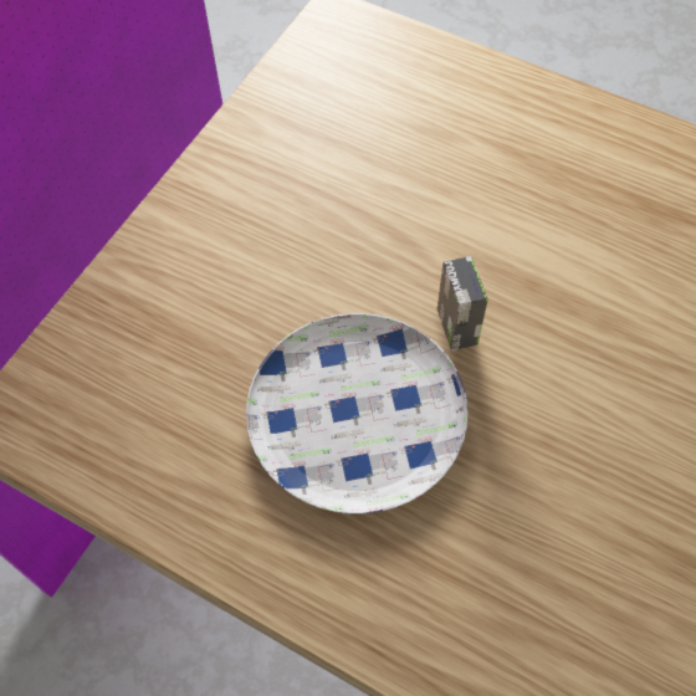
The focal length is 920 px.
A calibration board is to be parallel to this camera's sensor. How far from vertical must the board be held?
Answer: 61 deg
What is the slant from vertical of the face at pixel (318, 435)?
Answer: 90 deg
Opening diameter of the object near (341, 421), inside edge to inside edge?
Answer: 18 cm
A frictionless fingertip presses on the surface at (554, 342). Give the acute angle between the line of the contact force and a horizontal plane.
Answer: 90 deg
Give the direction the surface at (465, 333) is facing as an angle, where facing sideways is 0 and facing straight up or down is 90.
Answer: 0 deg
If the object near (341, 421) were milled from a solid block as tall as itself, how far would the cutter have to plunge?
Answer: 1 cm
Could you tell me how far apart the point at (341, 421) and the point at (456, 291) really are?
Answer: 14 cm
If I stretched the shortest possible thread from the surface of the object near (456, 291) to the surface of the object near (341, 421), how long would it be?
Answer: 1 cm
